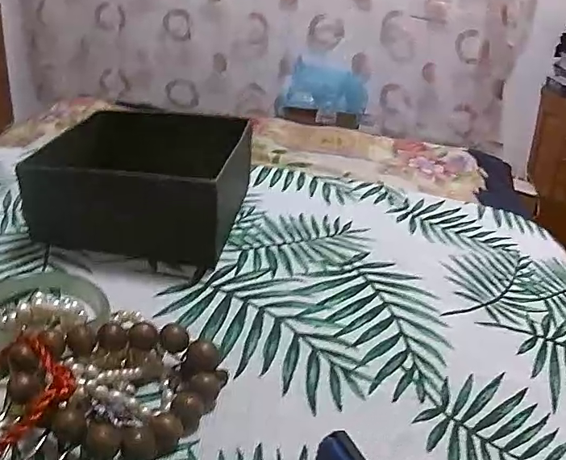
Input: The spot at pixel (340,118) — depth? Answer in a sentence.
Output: The range from the camera to the spot at pixel (340,118) is 1965 millimetres.
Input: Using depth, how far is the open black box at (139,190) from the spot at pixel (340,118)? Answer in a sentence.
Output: distance from the open black box at (139,190) to the spot at pixel (340,118) is roughly 1777 millimetres
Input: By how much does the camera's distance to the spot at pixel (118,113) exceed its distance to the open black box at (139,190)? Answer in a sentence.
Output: In this image, the spot at pixel (118,113) is behind the open black box at (139,190) by roughly 107 millimetres.
